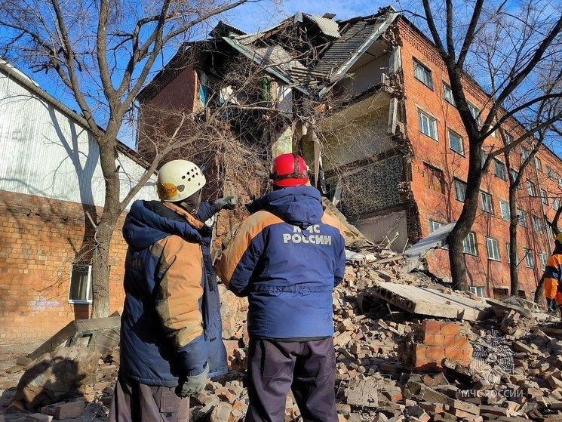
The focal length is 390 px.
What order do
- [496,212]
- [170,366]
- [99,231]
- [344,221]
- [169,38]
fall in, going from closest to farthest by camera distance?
[170,366] → [99,231] → [169,38] → [344,221] → [496,212]

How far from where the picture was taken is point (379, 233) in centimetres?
1708

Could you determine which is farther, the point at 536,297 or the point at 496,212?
the point at 496,212

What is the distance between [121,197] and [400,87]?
12826 mm

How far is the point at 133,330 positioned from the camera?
2.10 m

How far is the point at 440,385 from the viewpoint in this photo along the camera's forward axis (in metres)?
3.87

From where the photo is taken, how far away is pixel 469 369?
156 inches

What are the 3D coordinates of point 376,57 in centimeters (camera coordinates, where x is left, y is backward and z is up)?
(-463, -1886, 747)

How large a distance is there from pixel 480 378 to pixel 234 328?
3.77m

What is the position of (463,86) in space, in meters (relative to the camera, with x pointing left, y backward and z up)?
(-10.25, -21.75, 6.99)

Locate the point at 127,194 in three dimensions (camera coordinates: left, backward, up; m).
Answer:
(4.04, -10.20, 0.44)

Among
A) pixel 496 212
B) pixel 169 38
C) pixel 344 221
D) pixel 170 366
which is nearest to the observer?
pixel 170 366

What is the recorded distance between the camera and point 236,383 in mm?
4152

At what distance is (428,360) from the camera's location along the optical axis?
13.9ft

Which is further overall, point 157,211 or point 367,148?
point 367,148

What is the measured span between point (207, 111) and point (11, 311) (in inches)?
295

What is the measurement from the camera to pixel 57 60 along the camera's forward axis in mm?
9814

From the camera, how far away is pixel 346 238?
515 inches

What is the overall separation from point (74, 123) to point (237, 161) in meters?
4.86

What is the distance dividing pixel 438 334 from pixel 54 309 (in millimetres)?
8399

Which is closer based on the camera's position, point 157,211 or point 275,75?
point 157,211

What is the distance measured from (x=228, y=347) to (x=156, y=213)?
3789 mm

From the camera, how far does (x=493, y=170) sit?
73.1 feet
